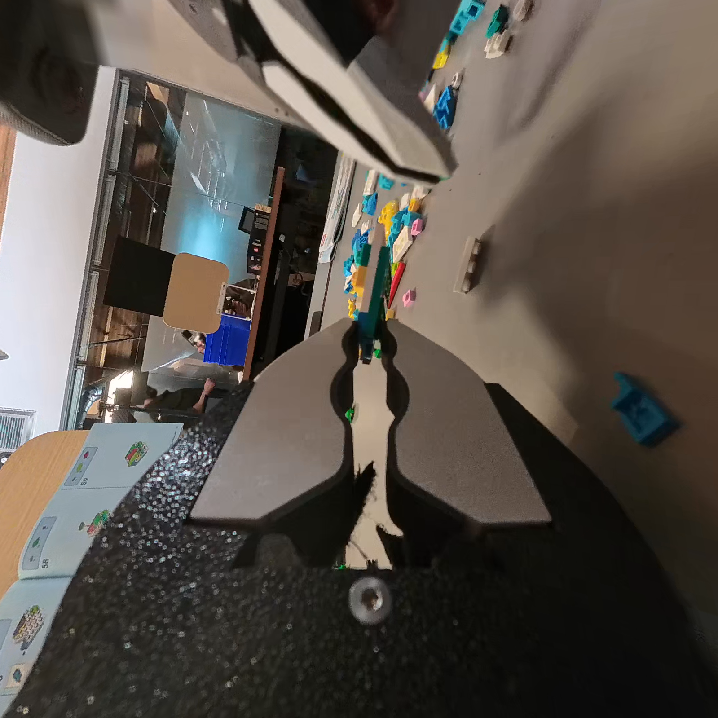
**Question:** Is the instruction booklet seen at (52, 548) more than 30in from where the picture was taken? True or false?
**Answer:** false

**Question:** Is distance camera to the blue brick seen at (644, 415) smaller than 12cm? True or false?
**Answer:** true

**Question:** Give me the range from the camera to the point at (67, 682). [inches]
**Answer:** ~1.9in

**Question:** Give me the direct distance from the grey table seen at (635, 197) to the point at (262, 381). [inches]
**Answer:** ~4.2in

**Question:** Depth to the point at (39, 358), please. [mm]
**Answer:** ~3379mm

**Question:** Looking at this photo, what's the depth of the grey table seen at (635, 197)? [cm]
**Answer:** ~9.1cm

